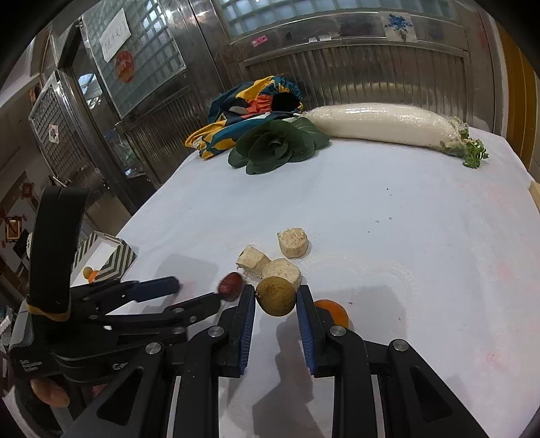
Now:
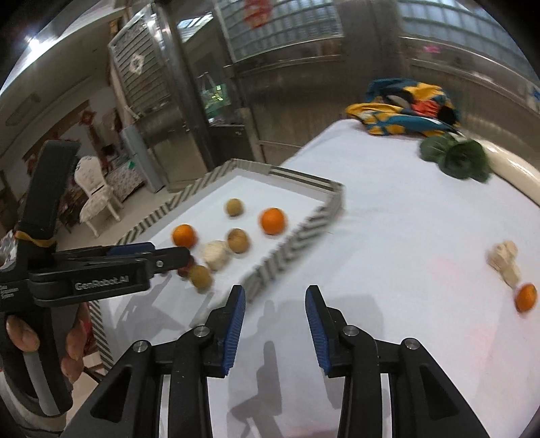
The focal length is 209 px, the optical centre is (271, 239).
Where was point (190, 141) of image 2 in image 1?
[114, 197]
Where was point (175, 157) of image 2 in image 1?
[106, 215]
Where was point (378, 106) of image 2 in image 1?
[207, 129]
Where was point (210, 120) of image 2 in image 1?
[127, 172]
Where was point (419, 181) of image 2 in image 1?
[210, 199]
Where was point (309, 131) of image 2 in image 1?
hidden
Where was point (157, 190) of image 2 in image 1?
hidden
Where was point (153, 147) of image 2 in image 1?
[86, 210]
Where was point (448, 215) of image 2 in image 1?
[217, 228]
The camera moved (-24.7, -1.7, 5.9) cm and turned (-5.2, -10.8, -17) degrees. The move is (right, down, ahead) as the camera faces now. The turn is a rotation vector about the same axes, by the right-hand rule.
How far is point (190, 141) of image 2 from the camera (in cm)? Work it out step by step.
Same point in image 1: (114, 197)
Lens distortion: too large to triangulate
Depth by eye ≈ 166.7 cm
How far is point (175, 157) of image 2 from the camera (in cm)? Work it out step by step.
Same point in image 1: (106, 215)
Lens distortion: too large to triangulate
Depth by eye ≈ 191.2 cm
